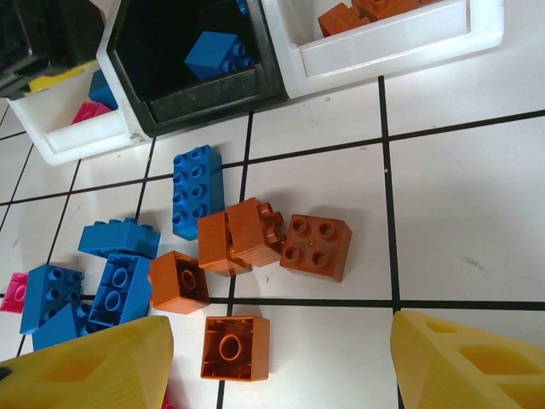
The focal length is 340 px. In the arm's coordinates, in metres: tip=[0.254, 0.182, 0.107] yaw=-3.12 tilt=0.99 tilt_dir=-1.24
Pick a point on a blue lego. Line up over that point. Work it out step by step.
Blue lego: at (197, 179)
Going straight down, the gripper lands at: (358, 350)
Error right in the picture: about -0.094 m
Error up in the picture: about 0.113 m
Picture right, in the arm's axes = (cos(yaw), sin(yaw)) = (cos(-3.12), sin(-3.12)) = (-1.000, -0.022)
Picture up, in the arm's axes = (-sin(yaw), cos(yaw)) = (0.022, -1.000)
Move = error right * picture right + error up * picture up = -0.094 * (-1.000, -0.022) + 0.113 * (0.022, -1.000) = (0.096, -0.111) m
New position = tip + move = (0.254, 0.182) + (0.096, -0.111) = (0.350, 0.071) m
Distance to move = sqrt(0.096^2 + (-0.111)^2) = 0.147 m
Lined up to begin with (within 0.02 m)? 0.147 >= 0.02, so no
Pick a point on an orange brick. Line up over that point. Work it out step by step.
Orange brick: at (317, 244)
Going straight down, the gripper lands at: (358, 350)
Error right in the picture: about -0.012 m
Error up in the picture: about 0.053 m
Picture right, in the arm's axes = (cos(yaw), sin(yaw)) = (cos(-3.12), sin(-3.12)) = (-1.000, -0.022)
Picture up, in the arm's axes = (-sin(yaw), cos(yaw)) = (0.022, -1.000)
Move = error right * picture right + error up * picture up = -0.012 * (-1.000, -0.022) + 0.053 * (0.022, -1.000) = (0.013, -0.053) m
New position = tip + move = (0.254, 0.182) + (0.013, -0.053) = (0.267, 0.129) m
Distance to move = sqrt(0.013^2 + (-0.053)^2) = 0.055 m
Lined up to begin with (within 0.02 m)? 0.055 >= 0.02, so no
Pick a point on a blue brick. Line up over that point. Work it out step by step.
Blue brick: at (103, 239)
Going straight down, the gripper lands at: (358, 350)
Error right in the picture: about -0.163 m
Error up in the picture: about 0.077 m
Picture right, in the arm's axes = (cos(yaw), sin(yaw)) = (cos(-3.12), sin(-3.12)) = (-1.000, -0.022)
Picture up, in the arm's axes = (-sin(yaw), cos(yaw)) = (0.022, -1.000)
Move = error right * picture right + error up * picture up = -0.163 * (-1.000, -0.022) + 0.077 * (0.022, -1.000) = (0.165, -0.073) m
New position = tip + move = (0.254, 0.182) + (0.165, -0.073) = (0.419, 0.109) m
Distance to move = sqrt(0.165^2 + (-0.073)^2) = 0.180 m
Lined up to begin with (within 0.02 m)? 0.180 >= 0.02, so no
